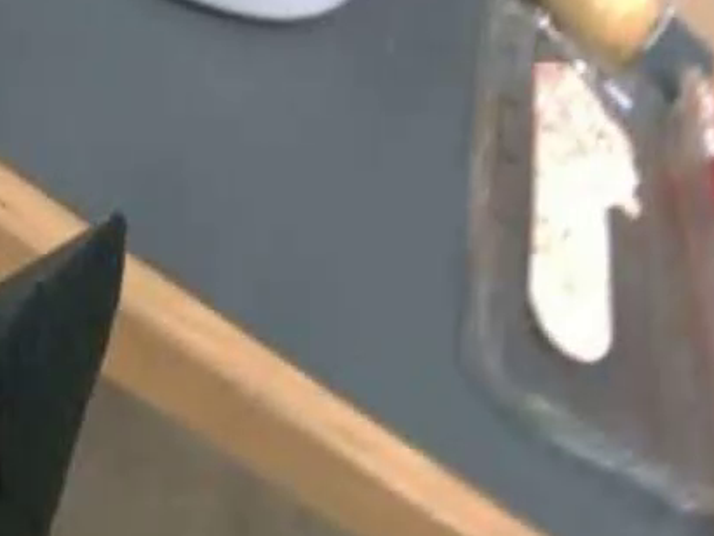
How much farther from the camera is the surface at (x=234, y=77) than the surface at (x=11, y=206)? ~2.6 inches
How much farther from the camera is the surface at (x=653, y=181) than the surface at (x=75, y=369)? ~11.1 inches
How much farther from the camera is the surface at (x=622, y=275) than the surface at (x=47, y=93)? ~4.7 inches
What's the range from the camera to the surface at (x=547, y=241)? ~12.5 inches
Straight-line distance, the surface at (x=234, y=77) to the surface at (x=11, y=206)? ~3.4 inches
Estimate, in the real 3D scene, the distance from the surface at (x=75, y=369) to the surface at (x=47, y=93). ~4.9 inches
